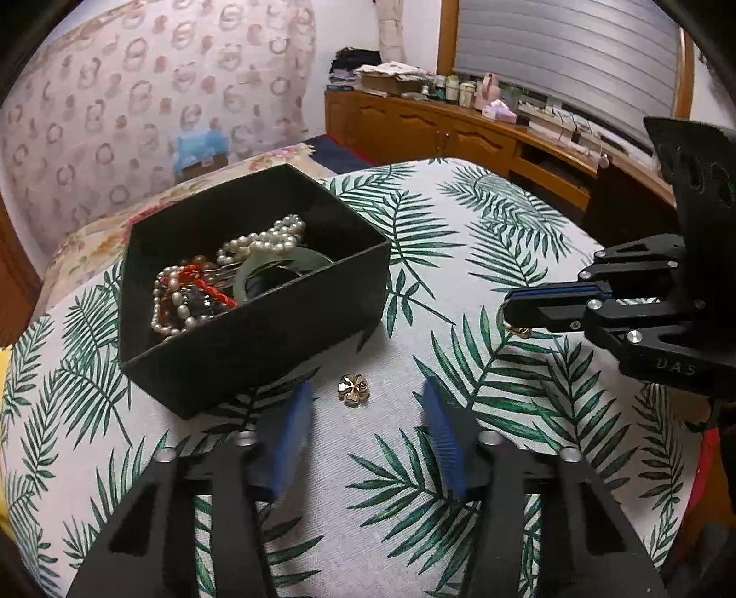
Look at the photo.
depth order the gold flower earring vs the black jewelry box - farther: the gold flower earring
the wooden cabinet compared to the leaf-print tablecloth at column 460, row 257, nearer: the leaf-print tablecloth
